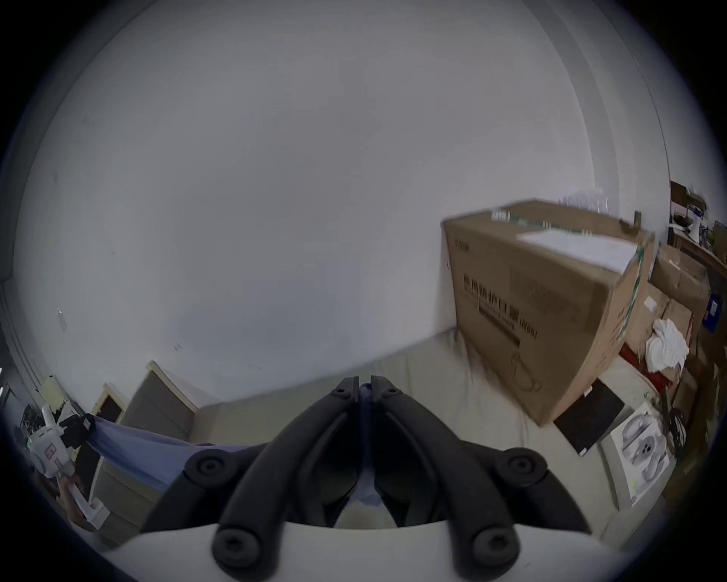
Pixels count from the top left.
Q1. Estimate the camera's range to the surface at [386, 330].
[a] 1507 millimeters
[b] 865 millimeters
[c] 4572 millimeters
[d] 2624 millimeters
A1. b

Q2. Depth to the surface at [223, 269], please.
[a] 1333 millimeters
[b] 645 millimeters
A2. b

Q3. Tell which is farther away: the surface at [230, 438] or the surface at [532, 363].
[a] the surface at [230, 438]
[b] the surface at [532, 363]
A3. a

Q4. Which is more close to camera, the surface at [500, 367] or the surface at [379, 319]?
[a] the surface at [379, 319]
[b] the surface at [500, 367]
A4. b

Q5. What is the Euclidean distance between the surface at [289, 184] and the surface at [386, 330]?
[a] 61 millimeters
[b] 135 millimeters
[c] 647 millimeters
[d] 295 millimeters
A5. c

Q6. Estimate how far from the lens the surface at [289, 184] is.
[a] 579 millimeters
[b] 1234 millimeters
A6. a

